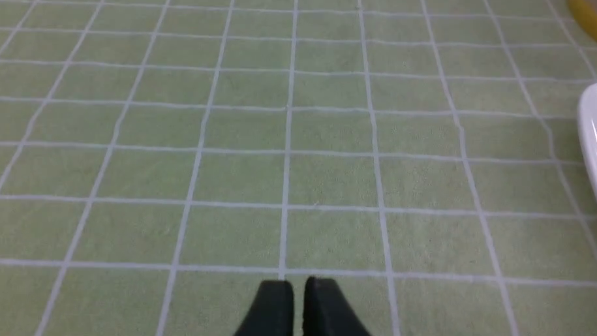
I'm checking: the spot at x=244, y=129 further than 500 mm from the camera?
no
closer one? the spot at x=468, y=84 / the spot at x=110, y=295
the spot at x=110, y=295
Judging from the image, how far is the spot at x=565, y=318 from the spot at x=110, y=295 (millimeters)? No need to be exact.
195 mm
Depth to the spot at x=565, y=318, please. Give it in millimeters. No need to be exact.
257 mm
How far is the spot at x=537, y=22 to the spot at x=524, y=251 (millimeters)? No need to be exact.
230 mm
